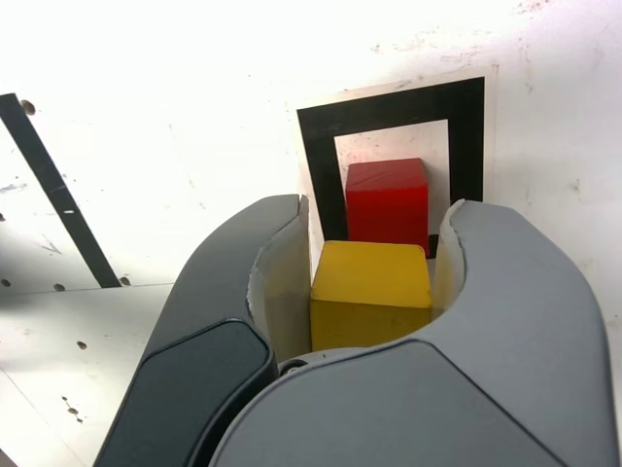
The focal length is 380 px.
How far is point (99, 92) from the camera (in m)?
0.223
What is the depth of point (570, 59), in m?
0.178
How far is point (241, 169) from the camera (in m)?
0.233
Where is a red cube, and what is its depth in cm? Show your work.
Pixel: (387, 198)
Edge pixels: (346, 205), (428, 205)
Size in pixels = 428 - 346 = 82 px
Real size ≈ 3.9 cm
Distance = focal length · real size / size in pixels = 380 · 3.9 / 82 = 18.1 cm
